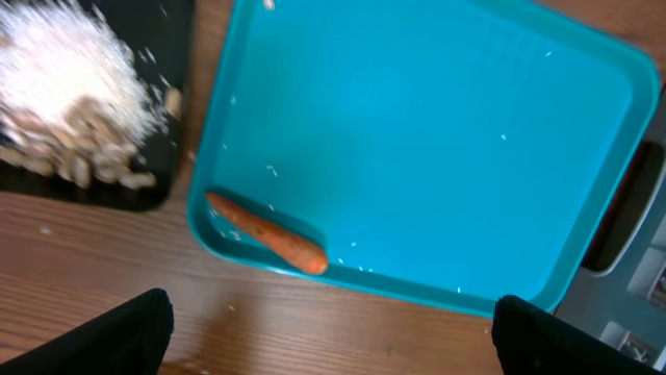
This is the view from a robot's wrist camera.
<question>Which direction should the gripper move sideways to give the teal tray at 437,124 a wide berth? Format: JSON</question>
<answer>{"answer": "left"}</answer>
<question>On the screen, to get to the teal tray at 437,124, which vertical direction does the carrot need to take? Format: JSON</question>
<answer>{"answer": "up"}</answer>
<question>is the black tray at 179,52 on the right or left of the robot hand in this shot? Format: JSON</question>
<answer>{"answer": "left"}</answer>
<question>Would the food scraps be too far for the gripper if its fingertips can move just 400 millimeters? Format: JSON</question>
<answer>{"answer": false}</answer>
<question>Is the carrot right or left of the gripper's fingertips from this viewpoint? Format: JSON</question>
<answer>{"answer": "left"}</answer>
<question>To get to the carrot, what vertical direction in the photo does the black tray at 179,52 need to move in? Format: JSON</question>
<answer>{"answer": "down"}</answer>
